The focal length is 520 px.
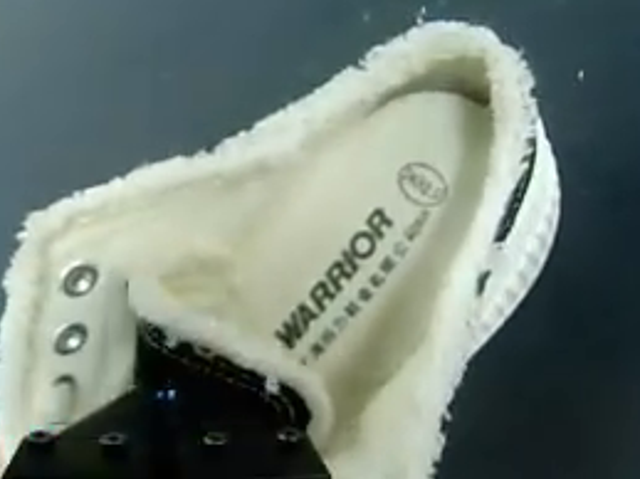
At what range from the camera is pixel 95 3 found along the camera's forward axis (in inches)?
12.49

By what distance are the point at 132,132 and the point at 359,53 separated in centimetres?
12.8

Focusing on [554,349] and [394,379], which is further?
[554,349]

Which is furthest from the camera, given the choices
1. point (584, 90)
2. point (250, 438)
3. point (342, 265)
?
point (584, 90)

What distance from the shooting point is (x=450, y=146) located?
0.140m

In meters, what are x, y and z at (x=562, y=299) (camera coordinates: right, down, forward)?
(0.078, 0.019, 0.153)

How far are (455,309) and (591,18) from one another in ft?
0.440

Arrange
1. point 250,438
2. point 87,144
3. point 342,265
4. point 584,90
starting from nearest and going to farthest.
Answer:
point 250,438
point 342,265
point 584,90
point 87,144

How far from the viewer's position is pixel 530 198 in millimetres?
128

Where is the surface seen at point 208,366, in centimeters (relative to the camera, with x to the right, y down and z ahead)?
(-2.3, 2.8, 11.1)

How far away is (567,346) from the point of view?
0.148m

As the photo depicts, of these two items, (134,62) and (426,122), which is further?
(134,62)

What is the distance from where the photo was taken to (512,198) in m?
0.124

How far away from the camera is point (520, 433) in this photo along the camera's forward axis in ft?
0.481

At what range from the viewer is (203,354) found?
110 millimetres

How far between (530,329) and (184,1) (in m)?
0.247

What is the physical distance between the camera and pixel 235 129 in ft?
0.744

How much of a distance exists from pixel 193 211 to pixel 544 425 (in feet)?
0.401

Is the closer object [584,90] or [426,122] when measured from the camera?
[426,122]

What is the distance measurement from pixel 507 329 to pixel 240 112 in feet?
0.480

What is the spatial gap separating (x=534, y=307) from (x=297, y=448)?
102mm

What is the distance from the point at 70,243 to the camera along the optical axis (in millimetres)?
106

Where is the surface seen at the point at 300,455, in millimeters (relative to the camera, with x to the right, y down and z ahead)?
(-2, 37, 85)
